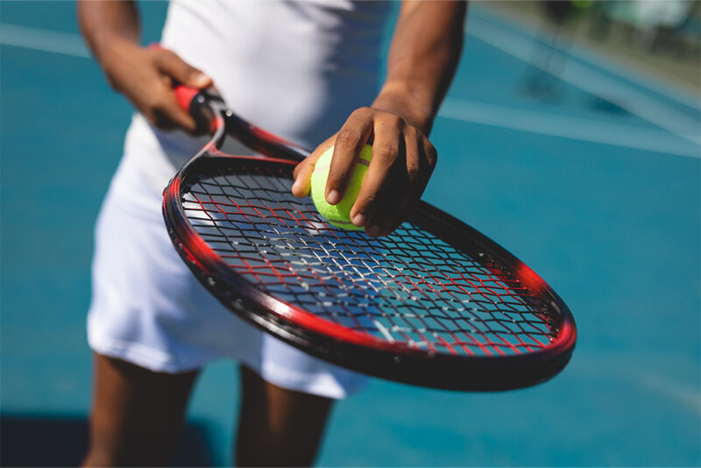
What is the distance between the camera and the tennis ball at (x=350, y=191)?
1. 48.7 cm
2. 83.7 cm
2. 83.7 cm

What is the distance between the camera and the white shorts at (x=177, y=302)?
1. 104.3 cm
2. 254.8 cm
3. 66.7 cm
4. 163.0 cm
1. 104.3 cm

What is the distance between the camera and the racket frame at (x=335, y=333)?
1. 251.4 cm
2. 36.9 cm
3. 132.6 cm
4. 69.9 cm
4. 69.9 cm

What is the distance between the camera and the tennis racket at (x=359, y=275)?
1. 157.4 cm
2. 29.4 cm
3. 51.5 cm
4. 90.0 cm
4. 90.0 cm

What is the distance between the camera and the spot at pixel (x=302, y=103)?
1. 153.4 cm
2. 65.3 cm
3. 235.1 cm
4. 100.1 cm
4. 100.1 cm

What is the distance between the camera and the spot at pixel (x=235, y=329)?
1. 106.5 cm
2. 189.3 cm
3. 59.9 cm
1. 106.5 cm

